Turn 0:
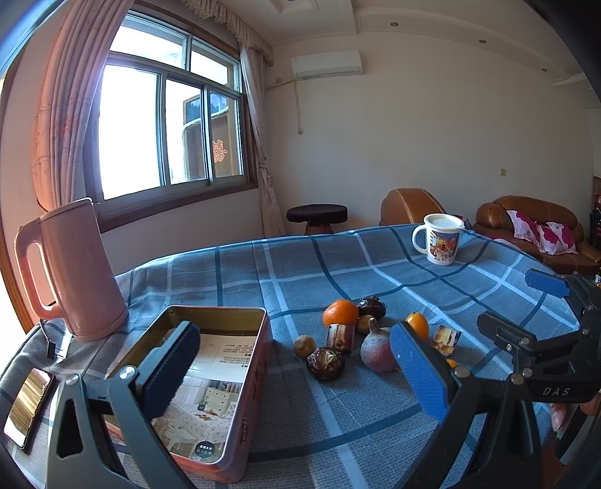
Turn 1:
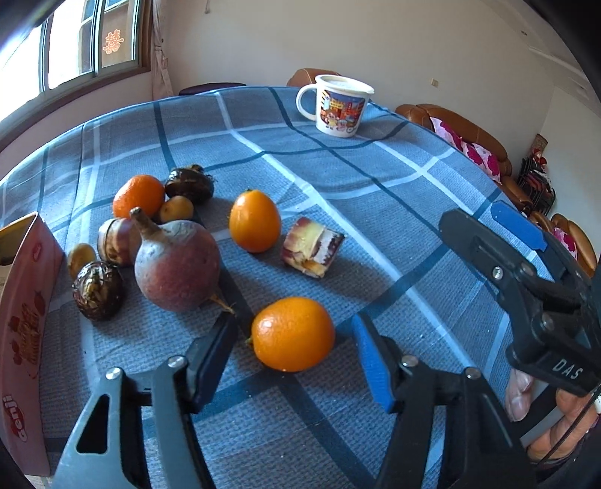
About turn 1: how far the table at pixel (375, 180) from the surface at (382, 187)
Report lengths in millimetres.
13
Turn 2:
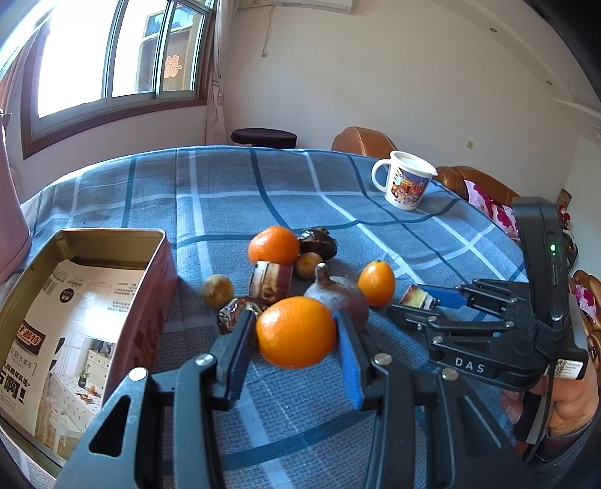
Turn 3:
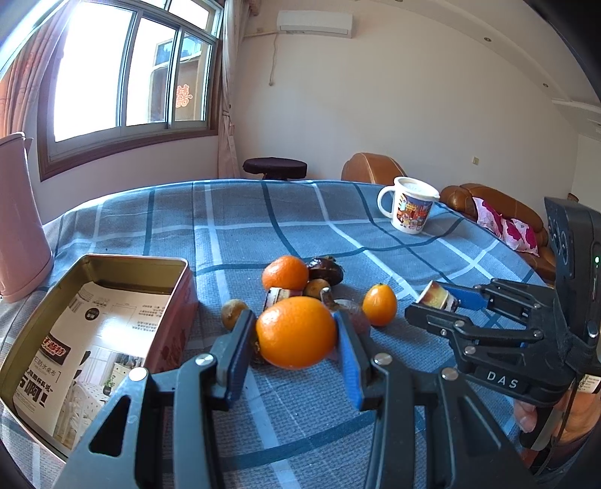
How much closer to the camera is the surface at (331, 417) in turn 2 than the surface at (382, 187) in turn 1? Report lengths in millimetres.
133
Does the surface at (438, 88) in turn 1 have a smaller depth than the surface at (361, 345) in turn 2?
No
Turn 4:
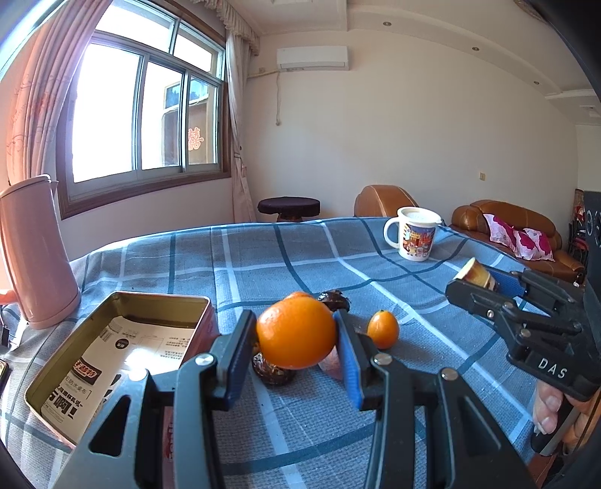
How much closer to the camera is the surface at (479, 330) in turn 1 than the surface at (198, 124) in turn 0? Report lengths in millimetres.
1422
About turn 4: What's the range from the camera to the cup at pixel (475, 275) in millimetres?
121
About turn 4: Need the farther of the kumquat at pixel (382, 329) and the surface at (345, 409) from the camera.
kumquat at pixel (382, 329)
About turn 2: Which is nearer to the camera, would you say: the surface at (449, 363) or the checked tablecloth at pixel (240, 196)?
surface at (449, 363)
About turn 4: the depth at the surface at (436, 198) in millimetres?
2201
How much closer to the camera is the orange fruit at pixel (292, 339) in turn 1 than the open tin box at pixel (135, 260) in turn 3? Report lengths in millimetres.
97
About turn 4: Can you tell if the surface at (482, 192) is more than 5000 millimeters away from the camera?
No
